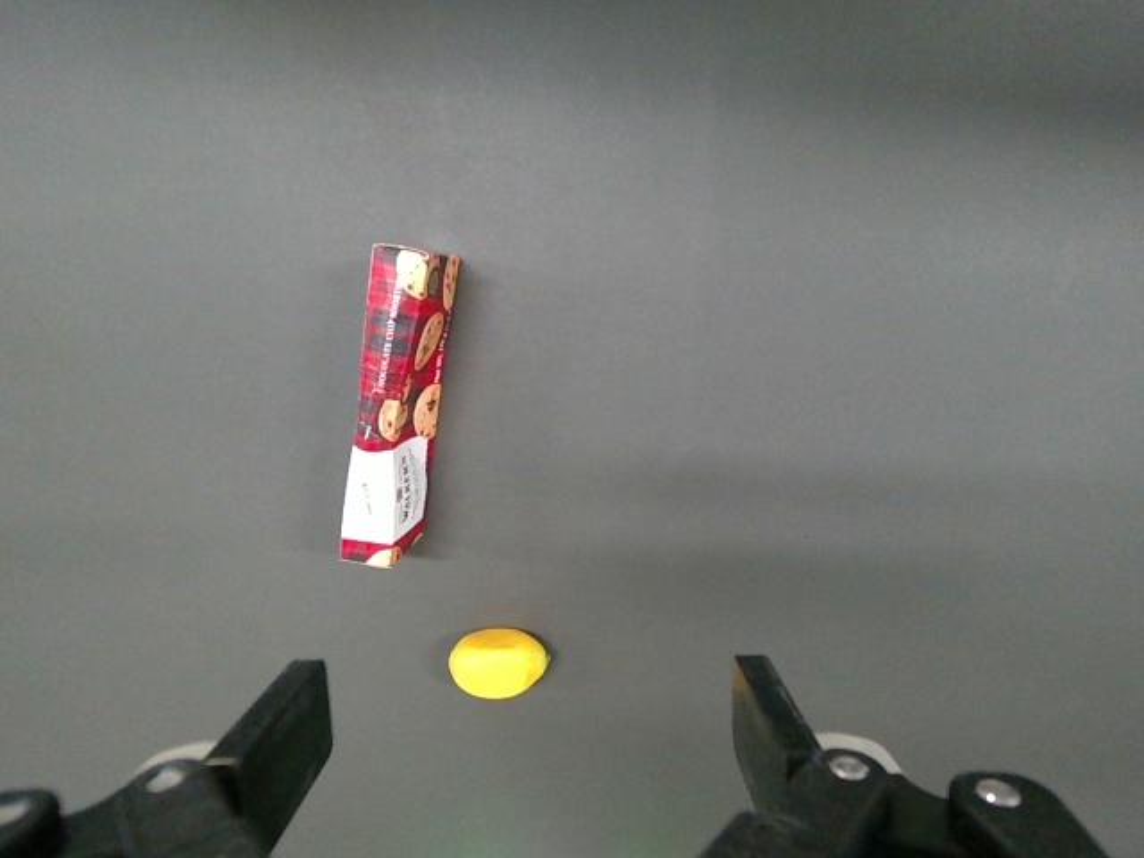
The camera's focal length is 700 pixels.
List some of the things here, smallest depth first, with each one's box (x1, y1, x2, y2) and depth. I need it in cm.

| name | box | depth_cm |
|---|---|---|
| red cookie box | [340, 245, 461, 567] | 46.2 |
| yellow lemon | [449, 627, 551, 699] | 56.6 |

